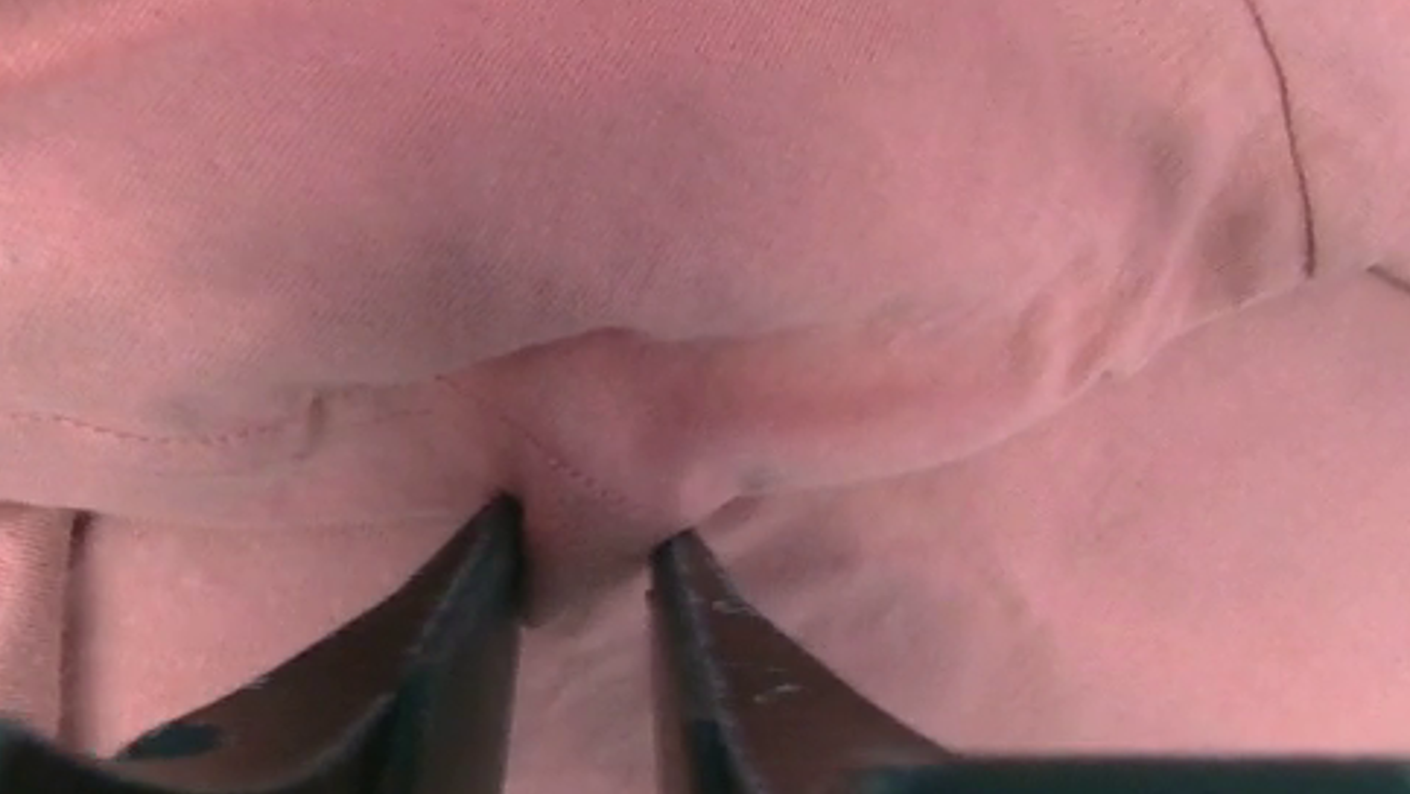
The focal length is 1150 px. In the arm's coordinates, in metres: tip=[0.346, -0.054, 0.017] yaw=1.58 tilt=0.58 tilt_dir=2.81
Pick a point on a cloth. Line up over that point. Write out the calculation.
Cloth: pixel (956, 150)
Going straight down, the gripper lands at: (583, 534)
Offset right in the picture ≈ 0.045 m
Offset up in the picture ≈ 0.050 m
Picture right, in the arm's axes = (cos(yaw), sin(yaw)) = (cos(1.58), sin(1.58)) = (-0.009, 1.000)
Picture up, in the arm's axes = (-sin(yaw), cos(yaw)) = (-1.000, -0.009)
Move = offset right × picture right + offset up × picture up = 0.045 × (-0.009, 1.000) + 0.050 × (-1.000, -0.009) = (-0.050, 0.045) m
Target = tip + move = (0.346, -0.054) + (-0.050, 0.045) = (0.296, -0.009) m
Length of the move = √((-0.050)² + 0.045²) = 0.067 m
Lined up before the move (within 0.02 m)? 0.067 ≥ 0.02, so no
